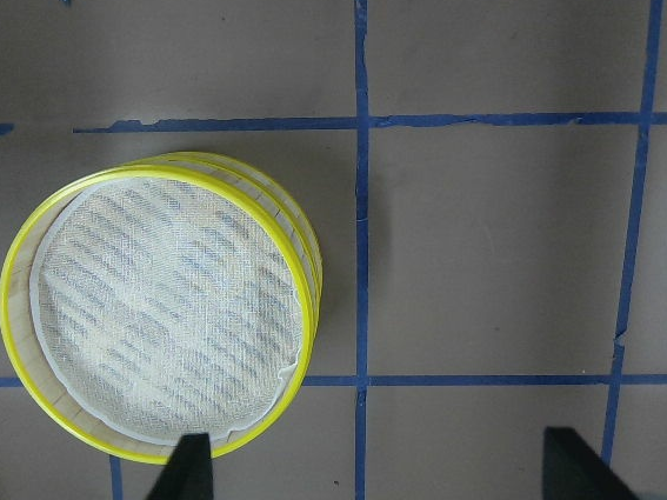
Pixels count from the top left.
depth to point (484,91):
45.2 centimeters
depth to point (298,13):
44.1 centimeters
depth to point (378,282):
49.3 centimeters
depth to point (397,458):
53.4 centimeters
